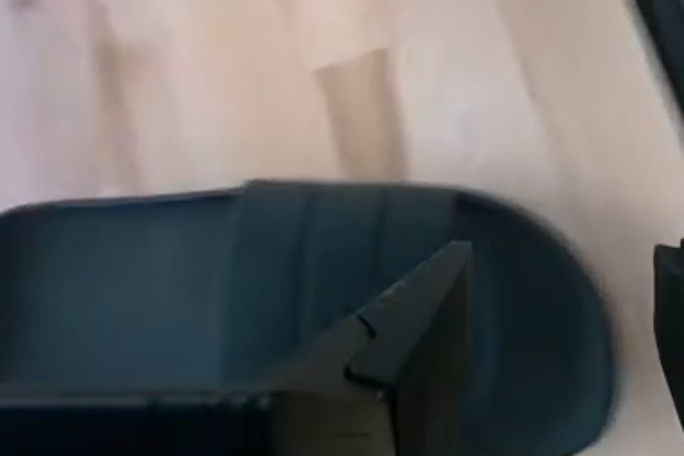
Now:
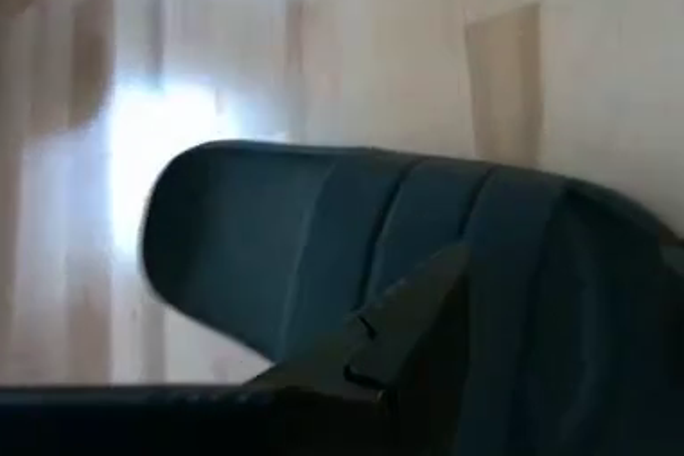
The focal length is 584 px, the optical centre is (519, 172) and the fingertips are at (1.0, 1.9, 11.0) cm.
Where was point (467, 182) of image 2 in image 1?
[372, 205]
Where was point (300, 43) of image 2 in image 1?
[119, 90]
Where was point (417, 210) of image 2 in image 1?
[336, 237]
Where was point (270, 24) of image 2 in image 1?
[75, 72]
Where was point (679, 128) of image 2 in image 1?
[522, 141]
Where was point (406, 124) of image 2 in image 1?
[263, 158]
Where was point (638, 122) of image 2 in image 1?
[489, 139]
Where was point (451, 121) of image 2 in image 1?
[312, 151]
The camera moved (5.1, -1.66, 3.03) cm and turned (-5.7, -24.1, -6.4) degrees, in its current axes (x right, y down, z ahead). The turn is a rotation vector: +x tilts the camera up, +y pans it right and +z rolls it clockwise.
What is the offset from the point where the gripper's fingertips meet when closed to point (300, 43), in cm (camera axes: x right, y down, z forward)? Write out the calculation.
Match in image 1: (119, 90)
Lens distortion: small
Without the rotation = (119, 90) rotated by (5.7, 24.1, 6.4) degrees = (421, 22)
Shift in x = 421 − 300 = 121 px
Pixels from centre = 421 − 519 = -98 px
Depth = (focal length × move right − pixels from centre × move ahead) ÷ shift = (584 × 5.1 − (-98) × 3.03) ÷ 121 = (2978.4 − (-296.94)) ÷ 121 = 3275.34 ÷ 121 = 27.1 cm
Right of the camera = (x − centre x) × depth ÷ focal length = (300 − 519) × 27.1 ÷ 584 = -10.2 cm
Down from the camera = (y − centre y) × depth ÷ focal length = (43 − 172) × 27.1 ÷ 584 = -6.0 cm
Offset = (right, down, depth) − fingertips = (-10.2, -6.0, 27.1) − (1.0, 1.9, 11.0) = (-11.2, -7.9, 16.1) cm
Between the fingers? no
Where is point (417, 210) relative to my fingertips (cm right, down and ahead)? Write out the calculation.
Match in image 1: (336, 237)
Lens distortion: small
Without the rotation = (336, 237) rotated by (5.7, 24.1, 6.4) degrees = (585, 170)
Shift in x = 585 − 417 = 168 px
Pixels from centre = 585 − 519 = 66 px
Depth = (focal length × move right − pixels from centre × move ahead) ÷ shift = (584 × 5.1 − 66 × 3.03) ÷ 168 = (2978.4 − 199.98) ÷ 168 = 2778.42 ÷ 168 = 16.5 cm
Right of the camera = (x − centre x) × depth ÷ focal length = (417 − 519) × 16.5 ÷ 584 = -2.9 cm
Down from the camera = (y − centre y) × depth ÷ focal length = (210 − 172) × 16.5 ÷ 584 = 1.1 cm
Offset = (right, down, depth) − fingertips = (-2.9, 1.1, 16.5) − (1.0, 1.9, 11.0) = (-3.9, -0.8, 5.5) cm
Between the fingers? no
